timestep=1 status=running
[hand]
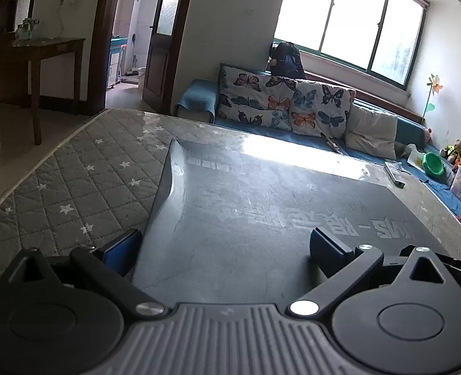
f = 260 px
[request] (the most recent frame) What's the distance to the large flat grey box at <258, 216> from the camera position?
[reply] 0.178m.
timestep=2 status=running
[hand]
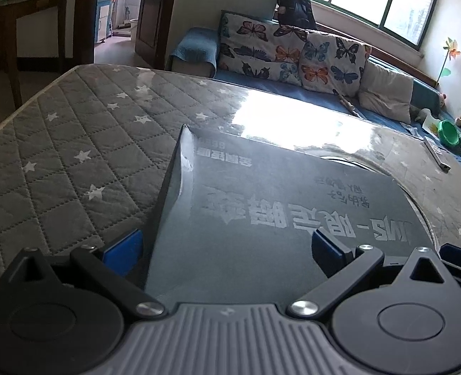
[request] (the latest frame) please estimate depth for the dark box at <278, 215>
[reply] 0.189m.
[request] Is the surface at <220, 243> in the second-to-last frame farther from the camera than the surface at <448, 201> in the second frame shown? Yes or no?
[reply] No.
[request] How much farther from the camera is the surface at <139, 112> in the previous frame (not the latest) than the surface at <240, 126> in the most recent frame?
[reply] 0.365m.
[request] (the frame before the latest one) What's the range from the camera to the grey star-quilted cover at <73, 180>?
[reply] 0.438m.
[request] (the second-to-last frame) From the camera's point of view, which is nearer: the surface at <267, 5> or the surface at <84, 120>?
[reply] The surface at <267, 5>.
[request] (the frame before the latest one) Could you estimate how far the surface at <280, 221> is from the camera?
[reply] 0.179m.
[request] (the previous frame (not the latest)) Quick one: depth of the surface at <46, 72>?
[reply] 2.016m.
